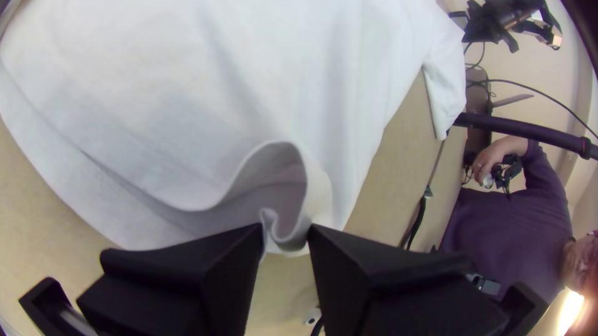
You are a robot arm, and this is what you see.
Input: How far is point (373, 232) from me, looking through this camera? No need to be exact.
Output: Its depth is about 23 cm.
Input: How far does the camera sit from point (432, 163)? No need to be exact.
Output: Its depth is about 31 cm.
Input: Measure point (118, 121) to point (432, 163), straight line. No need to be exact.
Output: Somewhere around 39 cm.
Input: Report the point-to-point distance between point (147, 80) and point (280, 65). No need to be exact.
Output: About 8 cm.
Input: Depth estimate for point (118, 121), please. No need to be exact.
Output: That's 8 cm.
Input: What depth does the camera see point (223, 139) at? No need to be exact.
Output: 11 cm.
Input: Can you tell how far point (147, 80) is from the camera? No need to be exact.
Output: Somewhere near 8 cm.
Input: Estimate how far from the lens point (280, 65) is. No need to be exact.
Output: 12 cm, roughly.
